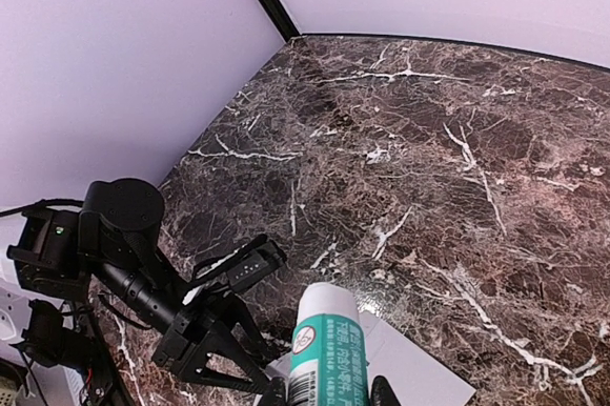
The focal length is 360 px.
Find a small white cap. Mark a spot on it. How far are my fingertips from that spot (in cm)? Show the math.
Where the fingertips would meet: at (328, 391), depth ≈ 9.4 cm
Small white cap: at (323, 298), depth ≈ 11.2 cm
Ahead = object depth - fingertip depth = 11.2 - 9.4 = 1.8 cm
Right of the fingertips ≈ -0.1 cm
Down from the fingertips ≈ -2.4 cm
Total distance = sqrt(ahead^2 + right^2 + down^2) = sqrt(1.8^2 + (-0.1)^2 + (-2.4)^2) = 3.0 cm
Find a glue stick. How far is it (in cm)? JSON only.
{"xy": [328, 402], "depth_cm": 7.9}
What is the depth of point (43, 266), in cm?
24.3
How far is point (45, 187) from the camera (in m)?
0.524
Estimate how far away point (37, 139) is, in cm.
48.8
